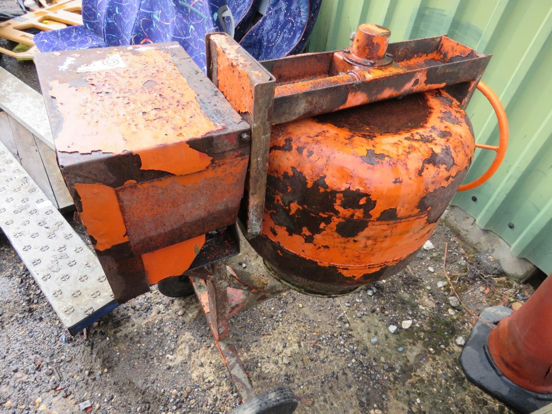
<question>Tell me the distance between the metal bracket at (x=251, y=109) and the mixer drum at (x=360, y=189).</question>
<answer>296 mm</answer>
